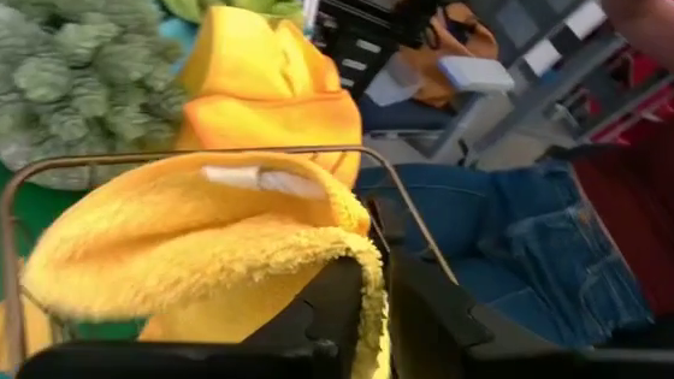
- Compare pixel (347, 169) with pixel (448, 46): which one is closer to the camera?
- Pixel (347, 169) is closer to the camera.
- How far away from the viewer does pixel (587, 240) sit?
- Roughly 605mm.
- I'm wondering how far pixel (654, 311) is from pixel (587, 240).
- 149mm or so.
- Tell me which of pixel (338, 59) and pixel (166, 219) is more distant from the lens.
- The more distant is pixel (338, 59).
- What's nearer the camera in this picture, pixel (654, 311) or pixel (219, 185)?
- Pixel (219, 185) is nearer the lens.
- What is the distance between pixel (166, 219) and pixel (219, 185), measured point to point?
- My estimate is 19mm.
